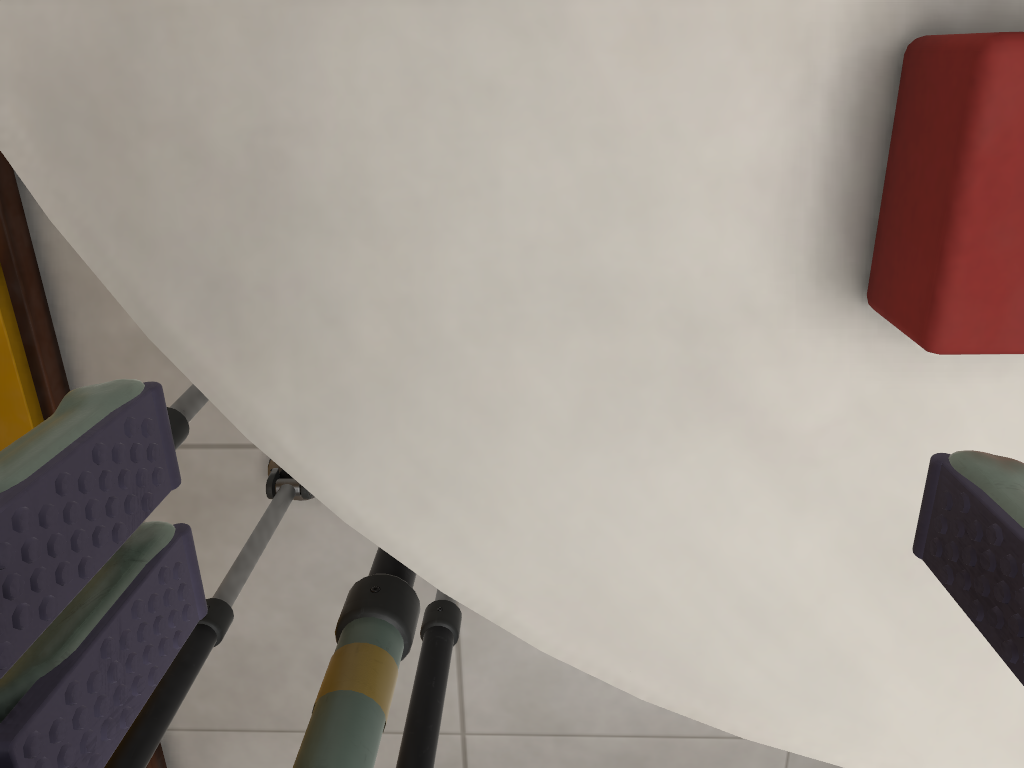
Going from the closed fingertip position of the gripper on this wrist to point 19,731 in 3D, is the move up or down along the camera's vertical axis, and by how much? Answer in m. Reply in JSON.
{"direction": "down", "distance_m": 0.021}

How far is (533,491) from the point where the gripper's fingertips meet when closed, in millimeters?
229

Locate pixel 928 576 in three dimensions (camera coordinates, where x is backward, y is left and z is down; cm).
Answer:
(-36.8, -19.3, 8.9)

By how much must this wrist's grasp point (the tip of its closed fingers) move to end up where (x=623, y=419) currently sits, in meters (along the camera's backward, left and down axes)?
(-0.212, -0.042, -0.004)

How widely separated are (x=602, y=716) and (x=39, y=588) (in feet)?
4.886

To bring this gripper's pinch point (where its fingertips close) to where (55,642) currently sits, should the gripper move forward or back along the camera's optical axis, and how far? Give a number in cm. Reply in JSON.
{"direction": "back", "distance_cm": 2.5}

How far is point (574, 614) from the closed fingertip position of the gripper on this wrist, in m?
0.270

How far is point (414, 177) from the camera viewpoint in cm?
30.7

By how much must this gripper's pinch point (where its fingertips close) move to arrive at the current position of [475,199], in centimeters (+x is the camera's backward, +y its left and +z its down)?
(-17.8, 2.0, -9.1)

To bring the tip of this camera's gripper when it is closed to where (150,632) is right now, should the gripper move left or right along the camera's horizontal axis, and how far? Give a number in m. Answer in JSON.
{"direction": "left", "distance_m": 0.061}

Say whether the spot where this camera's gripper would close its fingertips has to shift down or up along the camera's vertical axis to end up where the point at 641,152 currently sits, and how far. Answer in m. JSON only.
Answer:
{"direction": "up", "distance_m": 0.107}

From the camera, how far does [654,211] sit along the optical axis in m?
0.308

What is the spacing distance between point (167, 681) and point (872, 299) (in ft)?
2.578

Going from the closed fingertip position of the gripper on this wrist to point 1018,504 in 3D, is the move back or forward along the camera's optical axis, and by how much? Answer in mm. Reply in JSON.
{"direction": "back", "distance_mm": 23}

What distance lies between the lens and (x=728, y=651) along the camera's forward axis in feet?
1.276

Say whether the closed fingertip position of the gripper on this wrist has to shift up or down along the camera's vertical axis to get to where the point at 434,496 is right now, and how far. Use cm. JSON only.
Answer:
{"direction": "down", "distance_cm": 3.2}

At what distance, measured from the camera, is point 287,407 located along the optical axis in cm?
34.7

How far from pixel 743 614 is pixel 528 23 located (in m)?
0.279

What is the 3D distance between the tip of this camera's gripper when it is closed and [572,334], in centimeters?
20.3

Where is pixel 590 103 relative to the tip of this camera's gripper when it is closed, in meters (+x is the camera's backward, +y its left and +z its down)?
(-0.163, -0.023, -0.123)
